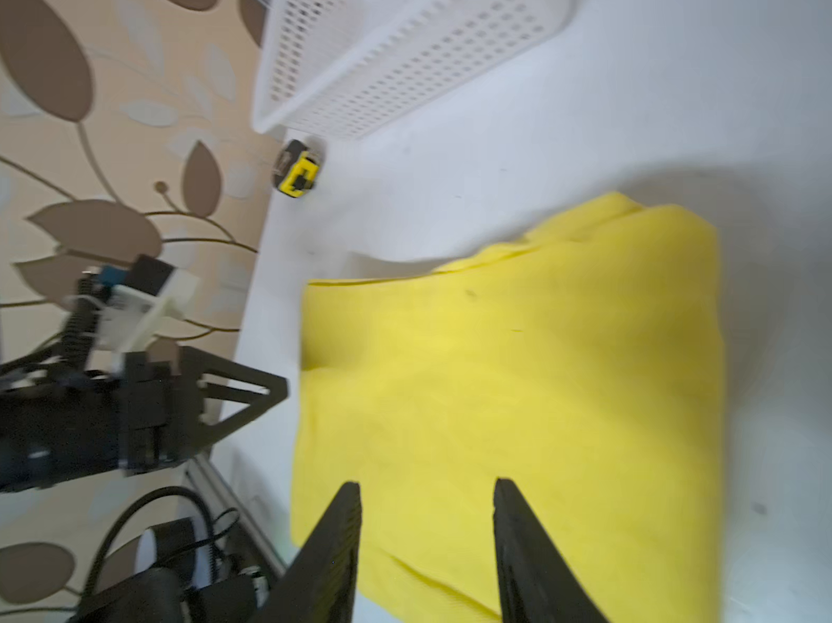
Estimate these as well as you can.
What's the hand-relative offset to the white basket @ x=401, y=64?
left by 1.7 cm, up by 12.2 cm and forward by 28.3 cm

